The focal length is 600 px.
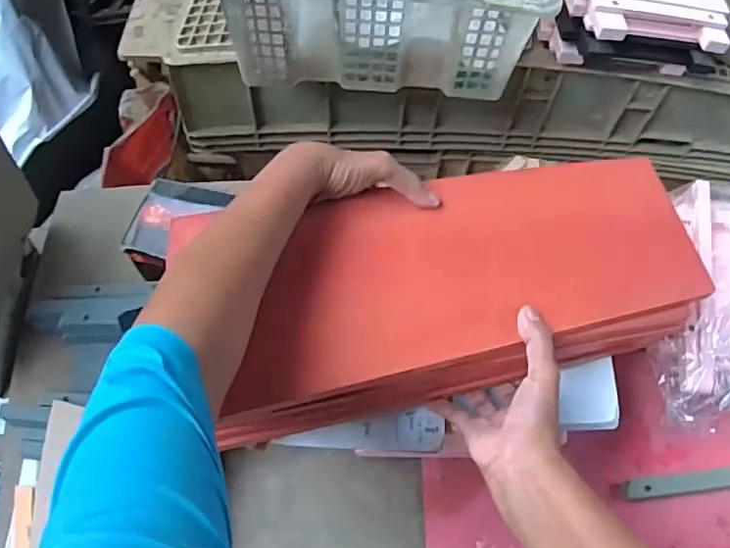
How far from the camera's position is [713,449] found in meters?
0.550

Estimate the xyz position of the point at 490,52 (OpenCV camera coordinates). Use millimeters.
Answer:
(117, -229, 586)

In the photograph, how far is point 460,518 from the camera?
1.811ft

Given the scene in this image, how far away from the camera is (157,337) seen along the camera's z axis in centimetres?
29.8

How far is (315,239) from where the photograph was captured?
0.444 metres

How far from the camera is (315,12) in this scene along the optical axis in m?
0.567

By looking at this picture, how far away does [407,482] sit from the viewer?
0.582m

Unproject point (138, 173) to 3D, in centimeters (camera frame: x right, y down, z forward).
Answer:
(-45.0, -19.0, 109.7)

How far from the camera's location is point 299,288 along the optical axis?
42.4cm

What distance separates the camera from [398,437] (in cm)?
50.4

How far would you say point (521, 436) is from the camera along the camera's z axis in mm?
374

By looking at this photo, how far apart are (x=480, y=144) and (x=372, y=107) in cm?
17.6

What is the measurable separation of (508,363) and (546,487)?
0.101 metres

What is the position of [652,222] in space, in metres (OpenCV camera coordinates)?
(0.253, -0.049, 0.492)
